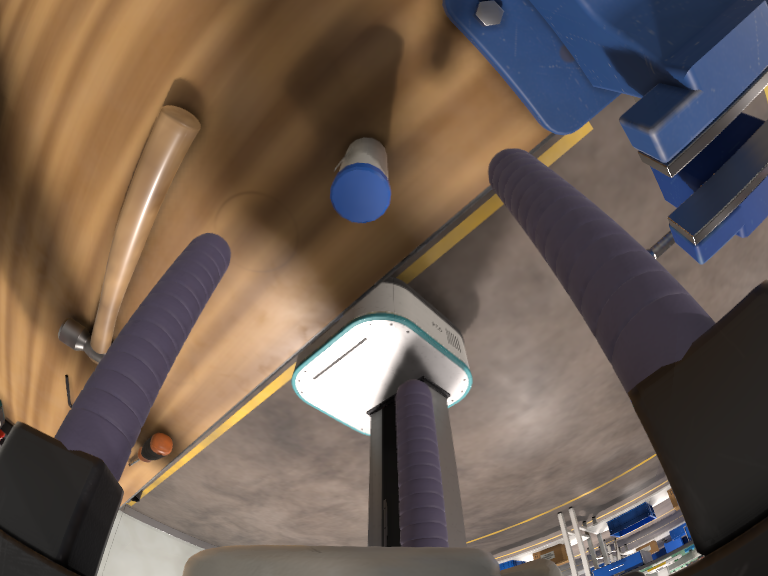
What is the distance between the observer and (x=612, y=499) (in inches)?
102.10

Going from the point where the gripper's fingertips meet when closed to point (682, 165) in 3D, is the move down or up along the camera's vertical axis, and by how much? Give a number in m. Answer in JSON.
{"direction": "up", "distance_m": 0.049}

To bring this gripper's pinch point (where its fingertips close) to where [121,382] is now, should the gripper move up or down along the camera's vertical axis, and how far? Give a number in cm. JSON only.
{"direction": "down", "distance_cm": 2.4}

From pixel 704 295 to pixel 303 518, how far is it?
9.823ft

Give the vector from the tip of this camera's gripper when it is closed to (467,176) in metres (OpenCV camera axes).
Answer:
(0.062, -0.075, 0.111)

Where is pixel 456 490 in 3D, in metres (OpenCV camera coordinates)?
(0.195, 0.543, 0.893)

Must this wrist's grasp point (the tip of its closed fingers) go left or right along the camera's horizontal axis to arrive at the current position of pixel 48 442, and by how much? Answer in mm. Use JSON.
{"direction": "left", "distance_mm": 63}

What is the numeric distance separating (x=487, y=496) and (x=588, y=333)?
152.5cm

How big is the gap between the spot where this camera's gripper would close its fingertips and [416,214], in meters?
0.14

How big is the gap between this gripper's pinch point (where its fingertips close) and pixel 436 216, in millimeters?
144

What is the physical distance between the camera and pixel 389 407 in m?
1.19

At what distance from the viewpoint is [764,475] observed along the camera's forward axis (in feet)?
0.06

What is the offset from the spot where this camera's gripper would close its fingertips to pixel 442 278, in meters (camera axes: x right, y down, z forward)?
(0.200, -0.028, 1.111)

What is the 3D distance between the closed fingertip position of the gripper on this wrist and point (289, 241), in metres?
0.16

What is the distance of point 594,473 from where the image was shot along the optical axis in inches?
86.49

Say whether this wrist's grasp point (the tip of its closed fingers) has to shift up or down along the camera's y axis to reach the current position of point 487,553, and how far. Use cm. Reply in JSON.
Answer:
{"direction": "down", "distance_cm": 3.6}

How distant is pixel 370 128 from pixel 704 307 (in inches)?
75.76

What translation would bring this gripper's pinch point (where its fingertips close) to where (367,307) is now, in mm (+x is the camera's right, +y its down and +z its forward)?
(-44, 59, 916)

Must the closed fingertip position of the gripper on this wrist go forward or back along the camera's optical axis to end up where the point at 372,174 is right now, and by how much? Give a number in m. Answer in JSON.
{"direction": "forward", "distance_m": 0.031}

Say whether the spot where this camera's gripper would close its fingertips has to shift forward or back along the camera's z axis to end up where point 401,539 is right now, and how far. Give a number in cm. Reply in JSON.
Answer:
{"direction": "back", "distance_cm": 3.1}
